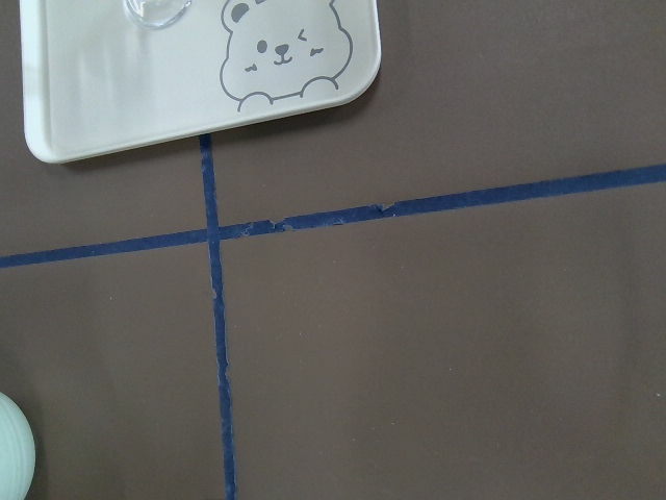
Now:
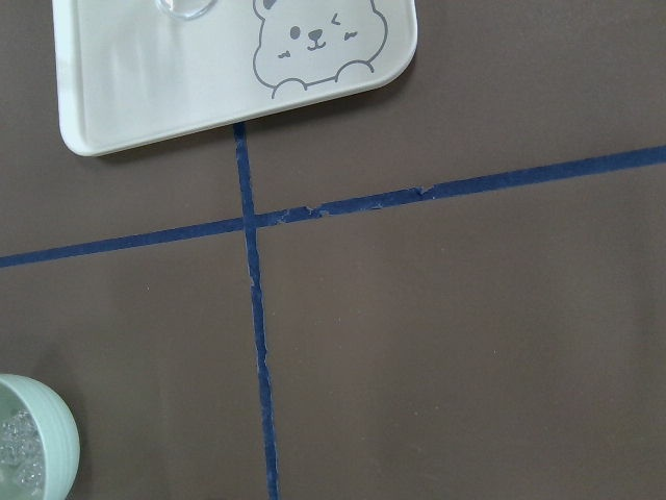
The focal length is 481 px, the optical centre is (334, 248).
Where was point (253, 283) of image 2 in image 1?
[215, 296]
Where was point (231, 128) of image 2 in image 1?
[197, 140]
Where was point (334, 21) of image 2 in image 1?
[300, 36]
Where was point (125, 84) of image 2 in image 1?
[92, 92]
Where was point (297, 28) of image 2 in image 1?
[264, 42]
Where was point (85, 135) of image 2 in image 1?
[51, 142]
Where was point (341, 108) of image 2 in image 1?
[306, 124]
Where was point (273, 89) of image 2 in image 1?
[239, 101]
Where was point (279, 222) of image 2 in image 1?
[243, 235]
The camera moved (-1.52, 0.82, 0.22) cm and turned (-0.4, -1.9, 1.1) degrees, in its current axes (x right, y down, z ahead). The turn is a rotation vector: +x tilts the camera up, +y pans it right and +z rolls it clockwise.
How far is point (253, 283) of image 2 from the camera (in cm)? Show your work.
Same point in image 1: (215, 296)
Lens distortion: small
Without the rotation = (215, 296) rotated by (0.4, 1.9, -1.1) degrees = (233, 294)
Shift in x = 233 − 253 = -20 px
Pixels from centre = 233 − 334 = -101 px
Depth = (focal length × move right − pixels from centre × move ahead) / shift = (481 × (-1.52) − (-101) × 0.22) / (-20) = (-731.12 − (-22.22)) / (-20) = -708.9 / (-20) = 35.4 cm
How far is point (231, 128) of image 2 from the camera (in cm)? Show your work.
Same point in image 1: (197, 140)
Lens distortion: small
Without the rotation = (197, 140) rotated by (0.4, 1.9, -1.1) degrees = (212, 140)
Shift in x = 212 − 231 = -19 px
Pixels from centre = 212 − 334 = -122 px
Depth = (focal length × move right − pixels from centre × move ahead) / shift = (481 × (-1.52) − (-122) × 0.22) / (-19) = (-731.12 − (-26.84)) / (-19) = -704.28 / (-19) = 37.1 cm
